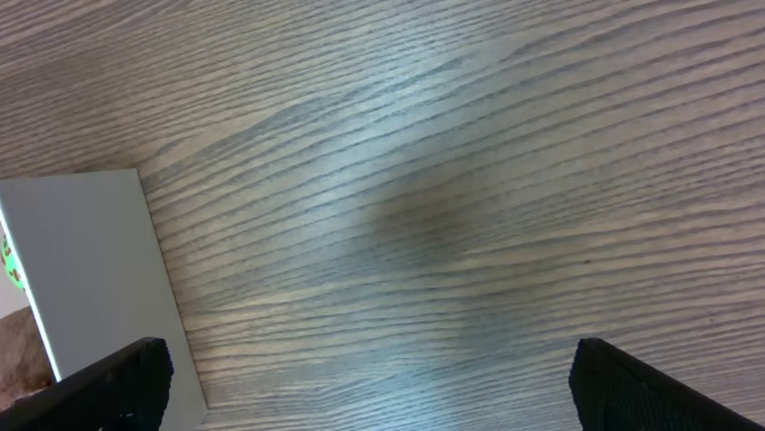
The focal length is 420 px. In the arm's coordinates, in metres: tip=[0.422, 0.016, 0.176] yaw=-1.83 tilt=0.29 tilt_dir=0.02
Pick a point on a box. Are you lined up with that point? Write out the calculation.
Box: pixel (72, 218)
Going straight down, the gripper lands at: (388, 220)
Gap right in the picture ≈ -0.168 m
Gap up in the picture ≈ 0.009 m
Picture right, in the arm's axes = (cos(yaw), sin(yaw)) = (cos(-1.83), sin(-1.83)) = (-0.256, -0.967)
Picture up, in the arm's axes = (-sin(yaw), cos(yaw)) = (0.967, -0.256)
Move = gap right × picture right + gap up × picture up = -0.168 × (-0.256, -0.967) + 0.009 × (0.967, -0.256) = (0.052, 0.160) m
Target = tip + move = (0.422, 0.016) + (0.052, 0.160) = (0.474, 0.176) m
Distance to move = √(0.052² + 0.160²) = 0.168 m
Lined up (within 0.02 m)? 0.168 ≥ 0.02, so no
